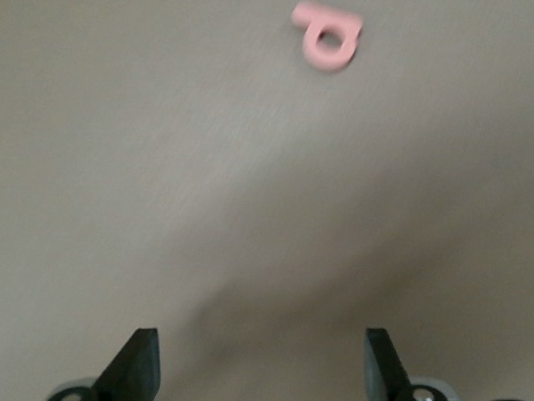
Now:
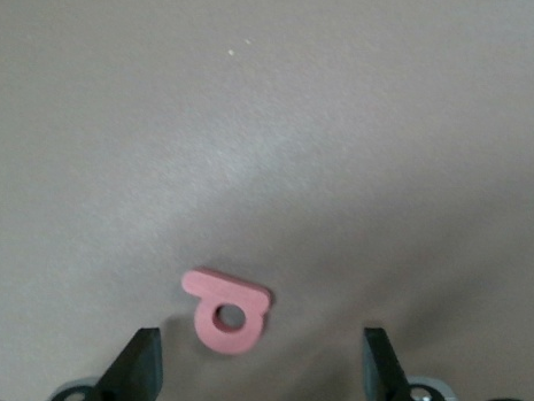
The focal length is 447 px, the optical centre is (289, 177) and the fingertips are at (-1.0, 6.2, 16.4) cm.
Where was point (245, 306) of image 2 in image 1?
[345, 25]
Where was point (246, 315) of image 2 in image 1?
[344, 38]
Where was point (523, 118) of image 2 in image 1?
out of view
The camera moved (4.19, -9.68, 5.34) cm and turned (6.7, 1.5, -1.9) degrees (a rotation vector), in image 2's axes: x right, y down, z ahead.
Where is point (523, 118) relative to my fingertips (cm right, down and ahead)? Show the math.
Same point in image 1: out of view, so can't triangulate
Depth by eye ~ 16.9 cm
Right of the camera = (x - centre x) * depth / focal length = (523 - 289) * 16.9 / 447 = 8.8 cm
Down from the camera = (y - centre y) * depth / focal length = (118 - 177) * 16.9 / 447 = -2.2 cm
From the fingertips = (right, down, depth) - fingertips = (8.8, -2.2, 16.9) - (-1.0, 6.2, 16.4) = (9.8, -8.4, 0.5) cm
Between the fingers? no
